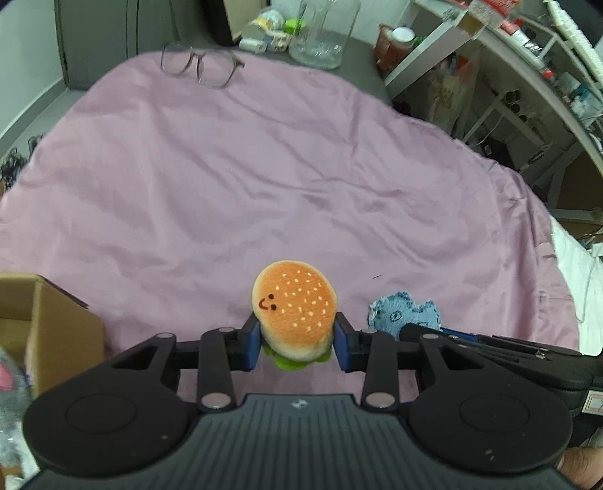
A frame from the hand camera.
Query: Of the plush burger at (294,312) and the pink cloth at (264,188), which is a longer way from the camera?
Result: the pink cloth
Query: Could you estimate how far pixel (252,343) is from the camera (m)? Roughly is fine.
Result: 0.11 m
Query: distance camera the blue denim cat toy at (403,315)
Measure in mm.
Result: 205 mm
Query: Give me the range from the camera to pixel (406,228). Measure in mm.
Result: 290 mm
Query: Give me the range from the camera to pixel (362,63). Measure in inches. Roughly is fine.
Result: 23 in
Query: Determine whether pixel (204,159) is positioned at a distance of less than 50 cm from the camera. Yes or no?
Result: yes
